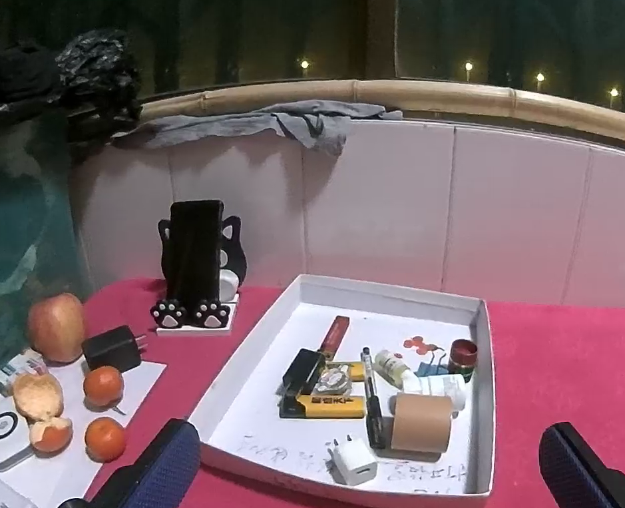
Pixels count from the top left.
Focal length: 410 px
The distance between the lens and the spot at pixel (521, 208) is 19.8 in.
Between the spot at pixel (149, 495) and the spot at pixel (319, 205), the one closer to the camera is the spot at pixel (149, 495).
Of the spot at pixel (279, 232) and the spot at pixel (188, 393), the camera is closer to the spot at pixel (188, 393).
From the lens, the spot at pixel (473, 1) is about 23.0 in away.
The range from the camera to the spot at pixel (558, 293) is 21.0 in.
